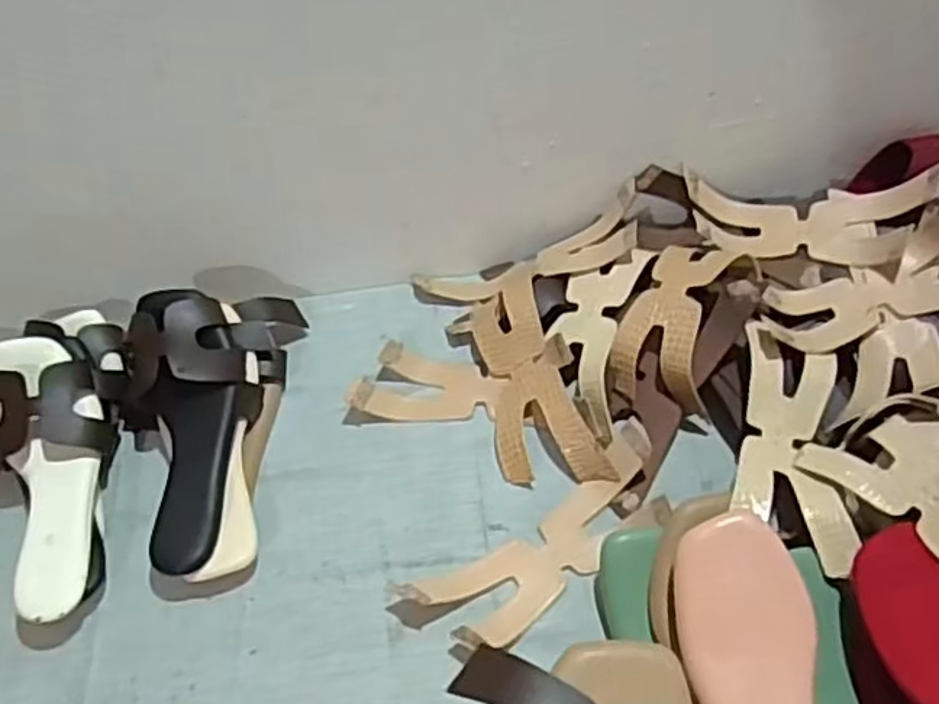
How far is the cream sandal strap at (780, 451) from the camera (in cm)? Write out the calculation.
Edge pixels: (750, 322), (846, 576)
Real span ≈ 20.0 cm
Span in the image = √((846 − 750)² + (576 − 322)²) = 272 px
Focal length ≈ 870 px
Distance = focal length × real span ÷ span in the image = 870 × 20.0 ÷ 272 = 64.0 cm
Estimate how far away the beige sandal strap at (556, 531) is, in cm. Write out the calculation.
Edge pixels: (407, 601), (641, 425)
Real span ≈ 21.6 cm
Span in the image = √((641 − 407)² + (601 − 425)²) = 293 px
Distance = focal length × real span ÷ span in the image = 870 × 21.6 ÷ 293 = 64.1 cm
